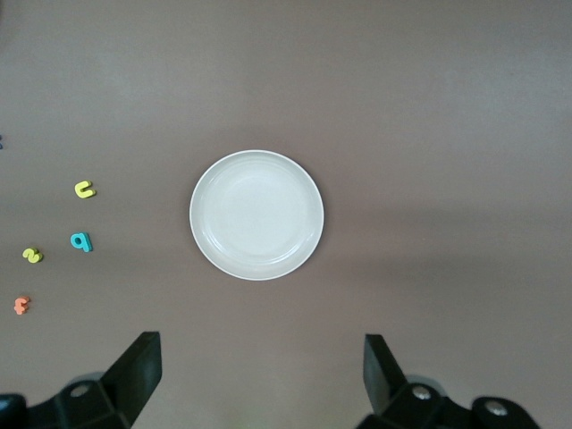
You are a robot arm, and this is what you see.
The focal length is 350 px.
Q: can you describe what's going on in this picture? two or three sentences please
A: a round white plate sits empty near the middle of a plain greyish-brown surface. a few small colourful pieces, some shaped like letters, are scattered over on the left. two black gripper fingers poke in from the bottom edge.
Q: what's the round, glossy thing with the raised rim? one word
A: plate
Q: Quick sanity check: is the beige plate at (256, 215) closer than 28 inches to the end effector tips? True or false?
A: True.
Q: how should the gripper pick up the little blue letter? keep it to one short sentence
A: pinch it gently by its opposite sides, since it's small and lies nearly flat.
